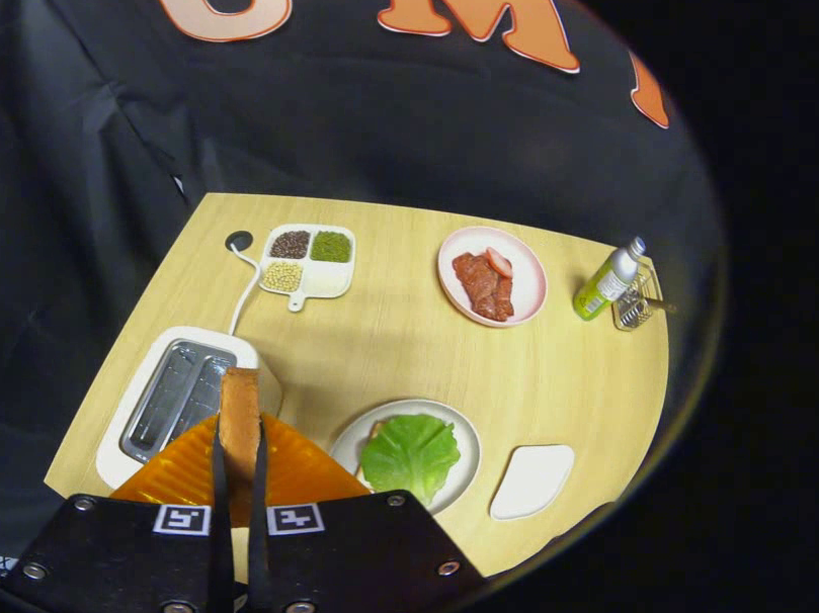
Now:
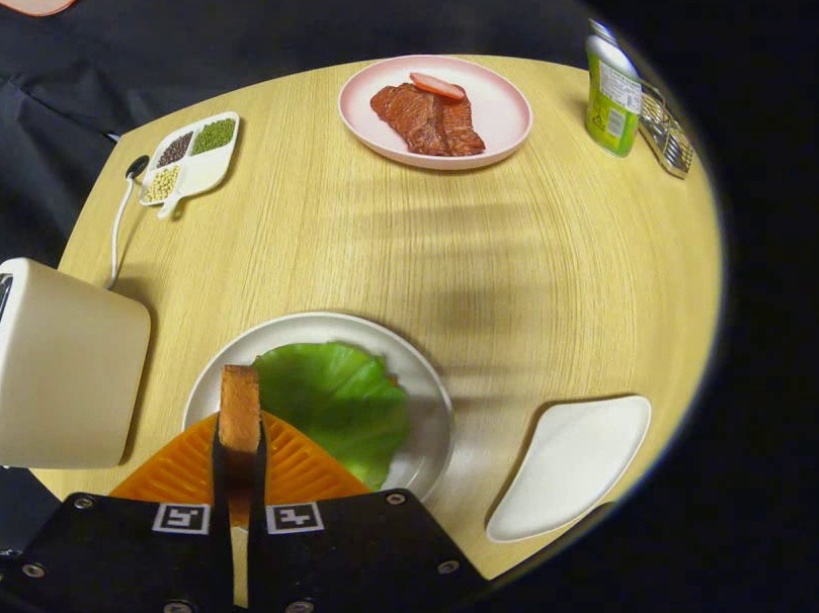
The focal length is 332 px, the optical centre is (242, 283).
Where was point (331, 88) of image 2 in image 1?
[423, 233]
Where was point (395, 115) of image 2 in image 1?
[470, 281]
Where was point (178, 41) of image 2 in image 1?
[298, 132]
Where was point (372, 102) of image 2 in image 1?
[454, 261]
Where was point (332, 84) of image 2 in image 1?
[423, 229]
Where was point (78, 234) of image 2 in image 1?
[161, 286]
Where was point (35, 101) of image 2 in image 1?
[124, 118]
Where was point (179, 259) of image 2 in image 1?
[300, 346]
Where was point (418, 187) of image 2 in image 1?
[471, 333]
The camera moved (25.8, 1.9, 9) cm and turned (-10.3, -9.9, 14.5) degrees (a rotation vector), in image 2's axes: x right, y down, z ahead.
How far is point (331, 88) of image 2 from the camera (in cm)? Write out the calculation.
Match in image 1: (423, 233)
Lens distortion: too large to triangulate
Depth: about 37.1 cm
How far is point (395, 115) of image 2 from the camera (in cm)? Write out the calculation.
Match in image 1: (470, 281)
Lens distortion: too large to triangulate
Depth: about 26.8 cm
